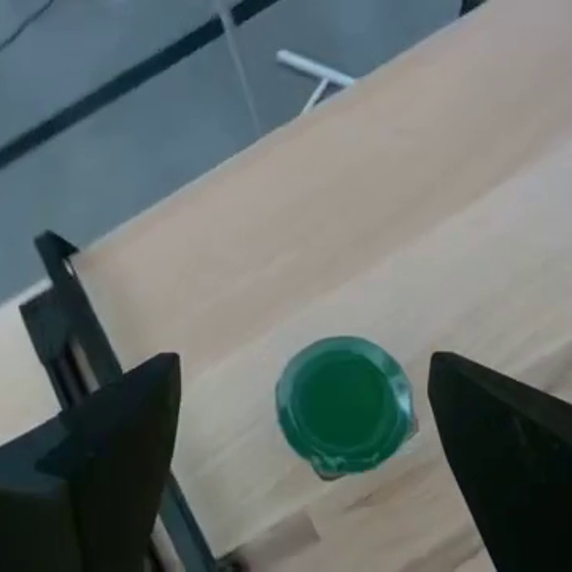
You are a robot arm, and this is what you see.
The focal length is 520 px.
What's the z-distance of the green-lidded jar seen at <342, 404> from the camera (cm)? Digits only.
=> 16.5
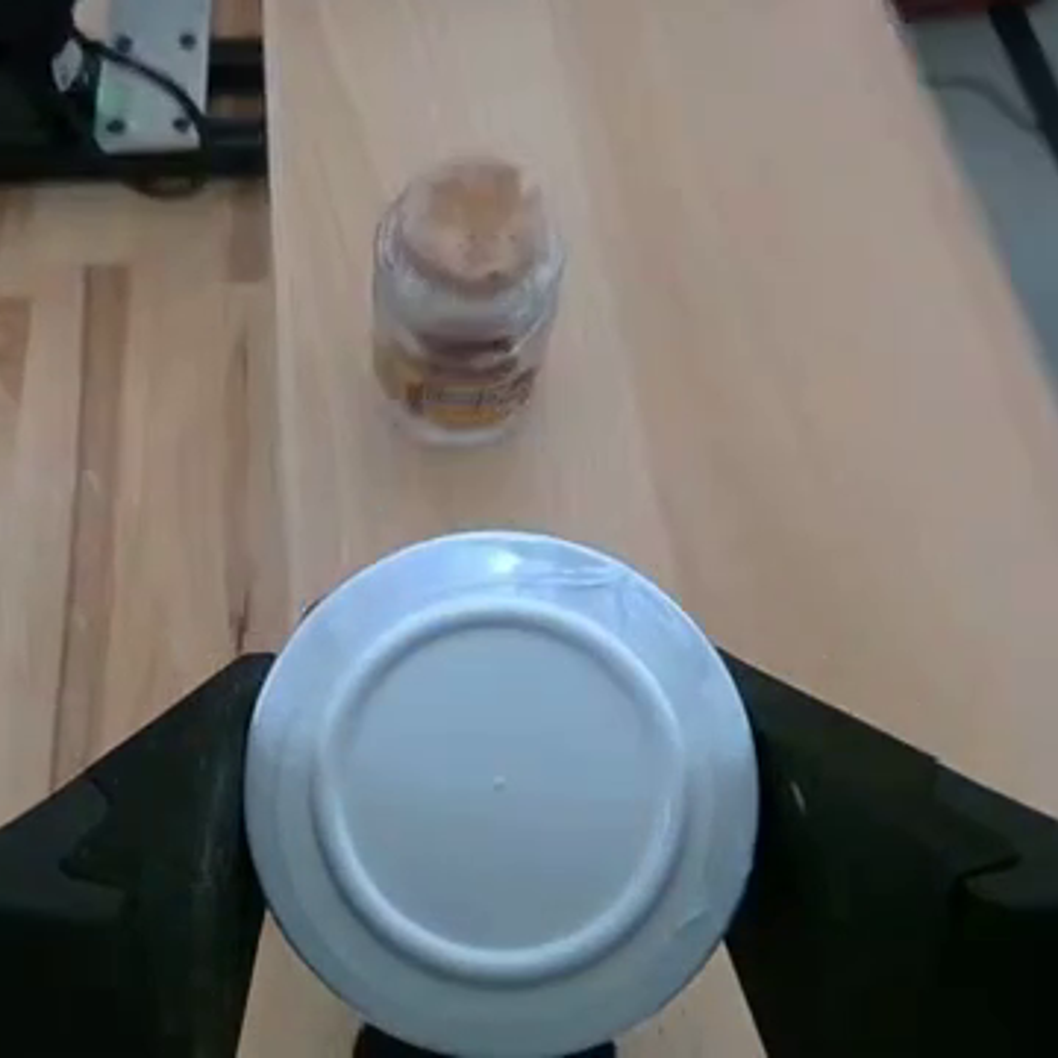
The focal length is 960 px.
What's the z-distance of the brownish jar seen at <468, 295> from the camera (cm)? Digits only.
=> 18.7
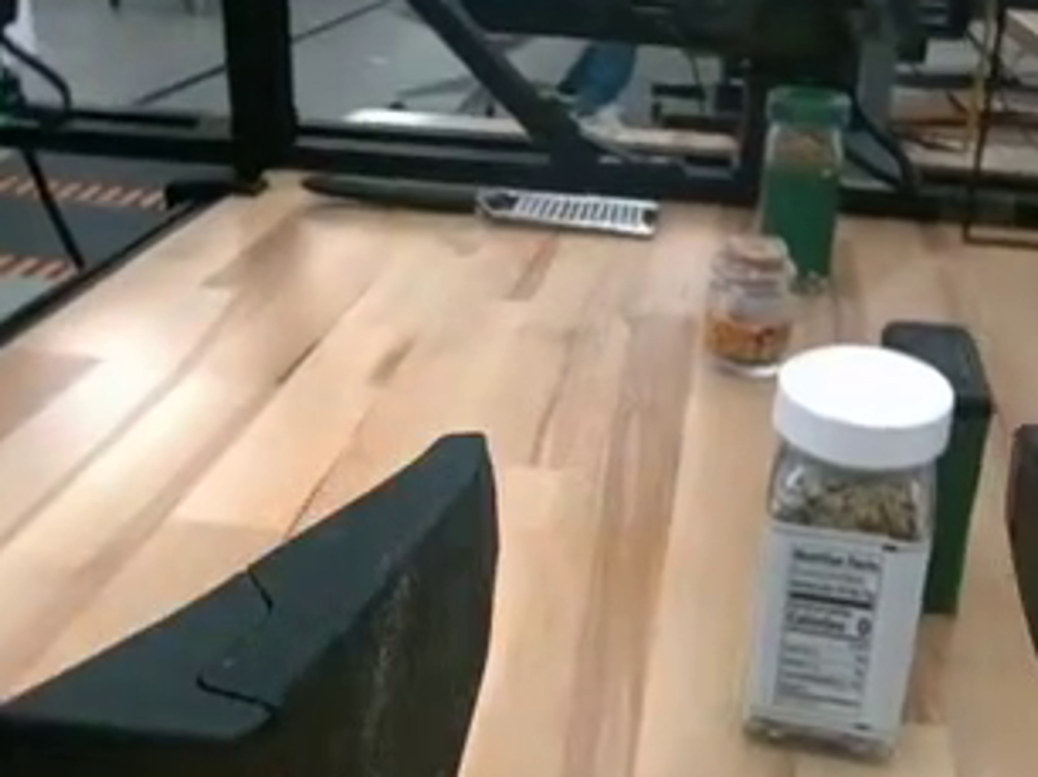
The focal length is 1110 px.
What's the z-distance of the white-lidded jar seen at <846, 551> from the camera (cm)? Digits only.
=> 27.9
